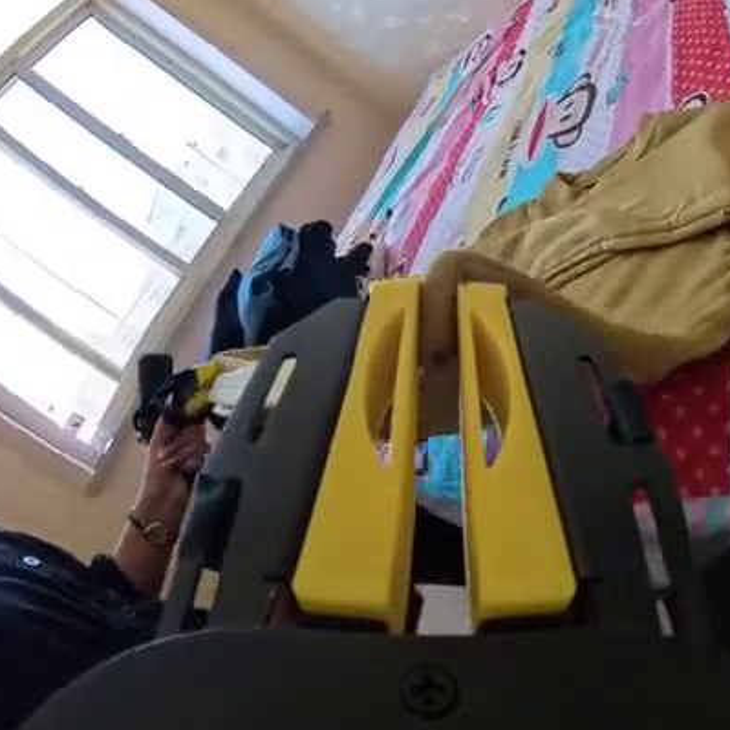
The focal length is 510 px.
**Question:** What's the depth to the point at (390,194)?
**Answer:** The camera is 1.56 meters from the point at (390,194).

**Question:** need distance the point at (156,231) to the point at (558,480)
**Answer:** roughly 2.53 meters

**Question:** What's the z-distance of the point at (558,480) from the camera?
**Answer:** The point at (558,480) sits about 0.07 meters away.

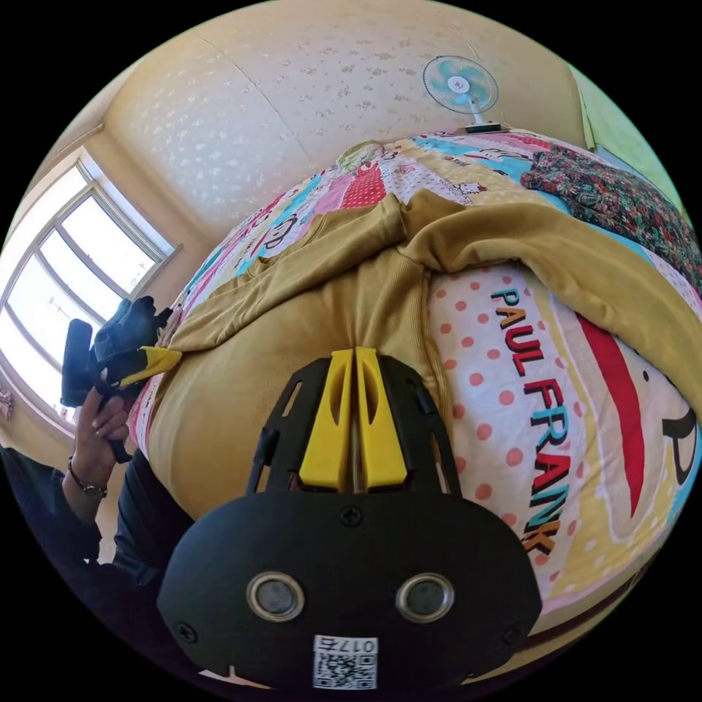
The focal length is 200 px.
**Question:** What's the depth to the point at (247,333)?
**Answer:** The camera is 0.24 meters from the point at (247,333).

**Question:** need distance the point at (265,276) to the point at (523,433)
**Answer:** roughly 0.39 meters

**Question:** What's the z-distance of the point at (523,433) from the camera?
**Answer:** The point at (523,433) sits about 0.08 meters away.

